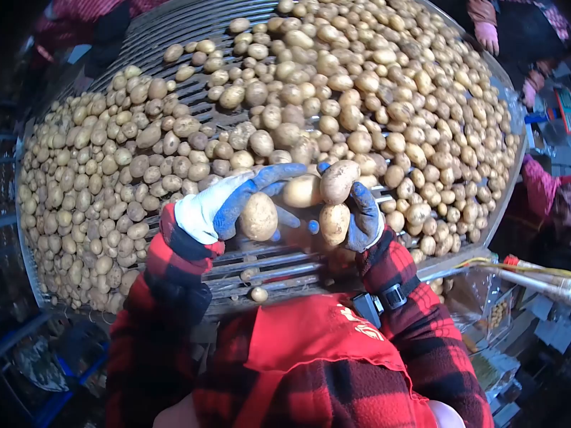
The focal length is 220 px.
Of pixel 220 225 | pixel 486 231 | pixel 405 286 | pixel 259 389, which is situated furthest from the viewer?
pixel 486 231

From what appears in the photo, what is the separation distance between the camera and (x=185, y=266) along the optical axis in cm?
26.4

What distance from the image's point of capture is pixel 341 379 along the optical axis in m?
0.152

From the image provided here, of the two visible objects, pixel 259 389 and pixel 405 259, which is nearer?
pixel 259 389

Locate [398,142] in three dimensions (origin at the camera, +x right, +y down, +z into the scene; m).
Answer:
(0.242, -0.160, 0.414)

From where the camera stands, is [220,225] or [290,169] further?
[290,169]

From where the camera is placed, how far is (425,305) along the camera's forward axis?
0.886 feet

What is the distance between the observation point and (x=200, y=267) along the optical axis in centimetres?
28.2

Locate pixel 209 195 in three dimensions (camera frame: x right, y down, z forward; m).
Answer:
(-0.094, -0.023, 0.260)

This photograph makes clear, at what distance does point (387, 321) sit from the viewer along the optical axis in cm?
29.4

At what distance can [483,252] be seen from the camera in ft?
1.464

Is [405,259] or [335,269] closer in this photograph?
[405,259]

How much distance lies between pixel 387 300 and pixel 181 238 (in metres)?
0.312

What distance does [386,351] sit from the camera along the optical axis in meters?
0.178

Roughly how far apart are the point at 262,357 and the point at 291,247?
29.3 cm

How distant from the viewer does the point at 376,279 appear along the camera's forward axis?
31.3cm

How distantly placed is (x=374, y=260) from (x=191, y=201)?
0.919 ft

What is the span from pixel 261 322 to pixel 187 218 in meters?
0.165

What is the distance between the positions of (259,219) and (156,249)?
147mm

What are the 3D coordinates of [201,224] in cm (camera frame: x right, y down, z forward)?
(-10.4, 1.1, 25.8)

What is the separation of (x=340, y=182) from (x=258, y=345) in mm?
219

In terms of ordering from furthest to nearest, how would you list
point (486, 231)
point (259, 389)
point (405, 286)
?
point (486, 231) > point (405, 286) > point (259, 389)

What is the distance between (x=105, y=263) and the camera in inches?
17.02
